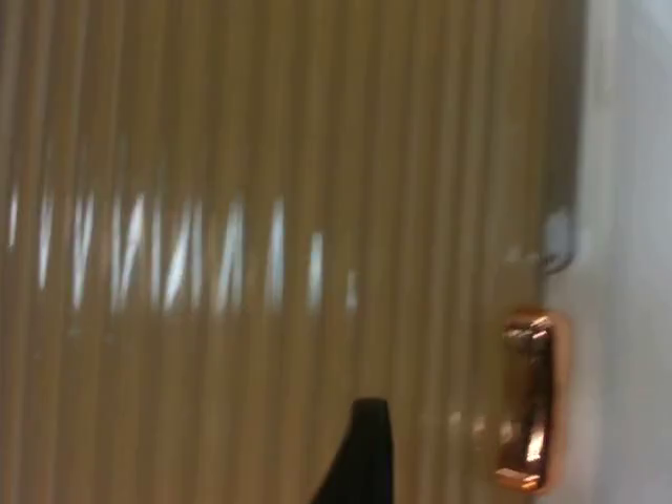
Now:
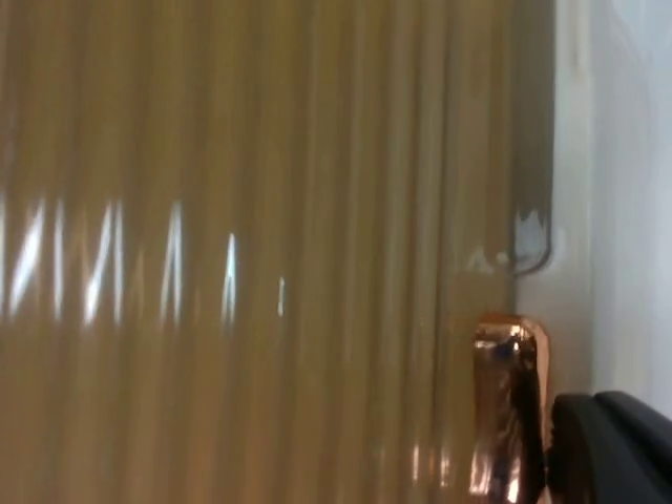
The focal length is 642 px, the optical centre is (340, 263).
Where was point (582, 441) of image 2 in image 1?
on the gripper
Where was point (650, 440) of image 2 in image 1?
on the gripper
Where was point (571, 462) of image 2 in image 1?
on the gripper
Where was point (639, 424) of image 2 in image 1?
on the gripper
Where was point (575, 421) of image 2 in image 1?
on the gripper
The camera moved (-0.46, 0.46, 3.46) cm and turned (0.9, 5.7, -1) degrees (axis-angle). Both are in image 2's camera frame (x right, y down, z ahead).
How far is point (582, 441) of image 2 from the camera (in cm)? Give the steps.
Match in image 1: it moves with the camera, so can't triangulate
Depth ≈ 10.0 cm
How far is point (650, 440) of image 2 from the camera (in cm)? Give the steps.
Match in image 1: it moves with the camera, so can't triangulate
Depth ≈ 9.7 cm
